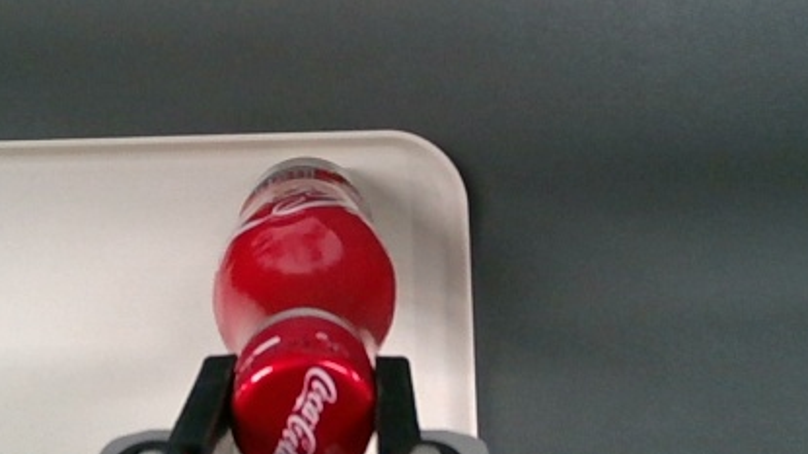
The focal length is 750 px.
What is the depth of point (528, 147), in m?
0.339
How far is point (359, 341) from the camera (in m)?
0.140
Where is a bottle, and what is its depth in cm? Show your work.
Location: (306, 275)
Edges: (217, 321), (390, 321)
Apparent size = 390 − 217 = 173 px
True size ≈ 4.2 cm
Depth = focal length × true size / apparent size = 750 × 4.2 / 173 = 18.2 cm
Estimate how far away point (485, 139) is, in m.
0.339
